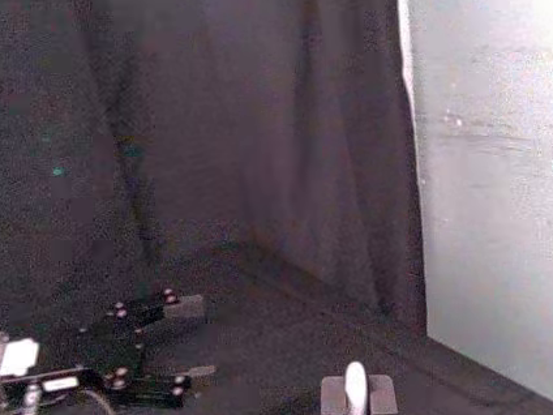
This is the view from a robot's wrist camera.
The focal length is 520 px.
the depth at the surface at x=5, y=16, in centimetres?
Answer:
70.0 centimetres
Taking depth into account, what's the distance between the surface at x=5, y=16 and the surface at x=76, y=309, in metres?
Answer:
0.410 metres
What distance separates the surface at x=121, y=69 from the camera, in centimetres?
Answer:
77.4 centimetres
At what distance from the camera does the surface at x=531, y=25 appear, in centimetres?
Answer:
65.1 centimetres
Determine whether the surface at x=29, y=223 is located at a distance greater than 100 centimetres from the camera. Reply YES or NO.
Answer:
NO
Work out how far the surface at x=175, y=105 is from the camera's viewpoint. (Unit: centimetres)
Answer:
81.6 centimetres
